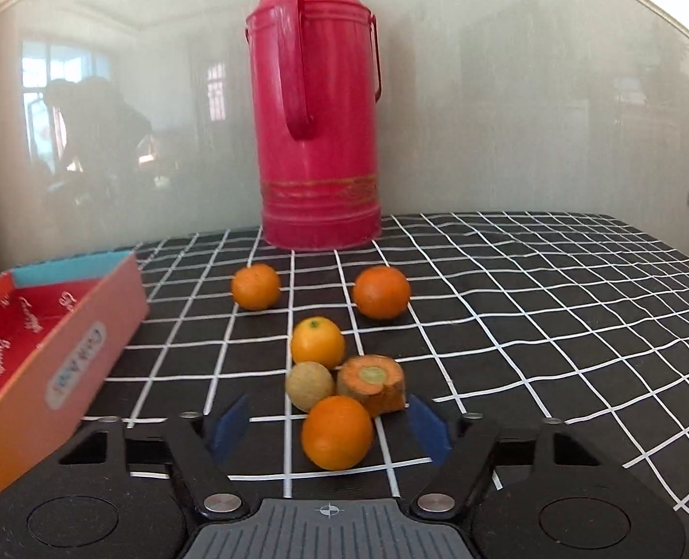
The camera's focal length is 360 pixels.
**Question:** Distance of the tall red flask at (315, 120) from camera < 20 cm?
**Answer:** no

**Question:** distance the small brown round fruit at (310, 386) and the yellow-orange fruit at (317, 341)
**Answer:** Close to 3.2 cm.

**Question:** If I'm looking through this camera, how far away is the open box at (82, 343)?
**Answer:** Close to 17.7 cm.

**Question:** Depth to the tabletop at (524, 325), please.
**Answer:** Approximately 24.9 cm.

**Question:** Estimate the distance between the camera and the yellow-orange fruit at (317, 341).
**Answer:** Estimated at 19.7 cm.

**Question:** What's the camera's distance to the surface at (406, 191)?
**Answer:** Approximately 53.2 cm.

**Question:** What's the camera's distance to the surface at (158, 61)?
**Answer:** I'd estimate 41.1 cm.

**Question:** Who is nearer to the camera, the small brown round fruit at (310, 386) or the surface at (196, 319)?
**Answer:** The small brown round fruit at (310, 386).

